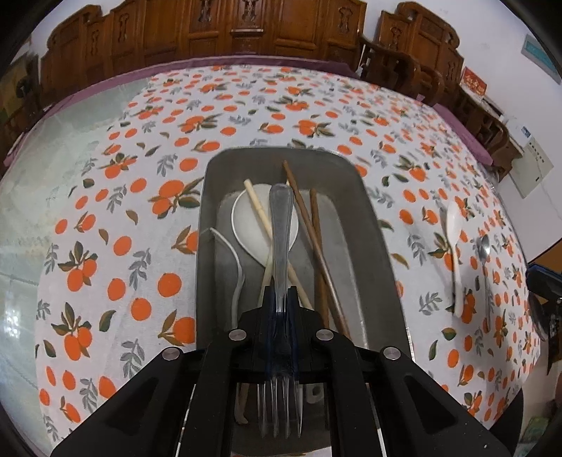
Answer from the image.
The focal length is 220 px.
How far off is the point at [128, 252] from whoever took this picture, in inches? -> About 6 in.
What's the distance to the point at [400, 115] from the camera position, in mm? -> About 392 mm.
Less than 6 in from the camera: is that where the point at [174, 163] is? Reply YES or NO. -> NO.
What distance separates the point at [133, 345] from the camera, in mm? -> About 123 mm.
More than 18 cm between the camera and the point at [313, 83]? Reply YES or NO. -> YES.
